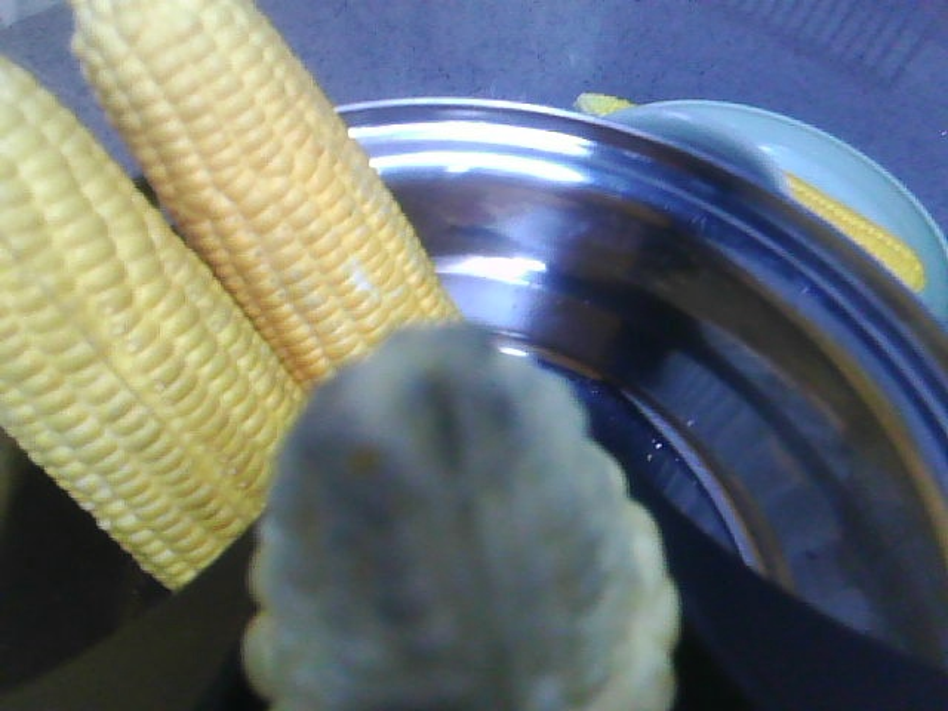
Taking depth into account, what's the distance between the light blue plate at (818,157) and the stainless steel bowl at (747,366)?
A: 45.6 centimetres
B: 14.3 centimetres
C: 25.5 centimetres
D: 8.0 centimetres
C: 25.5 centimetres
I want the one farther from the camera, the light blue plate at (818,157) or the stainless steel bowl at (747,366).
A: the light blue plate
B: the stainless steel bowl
A: the light blue plate
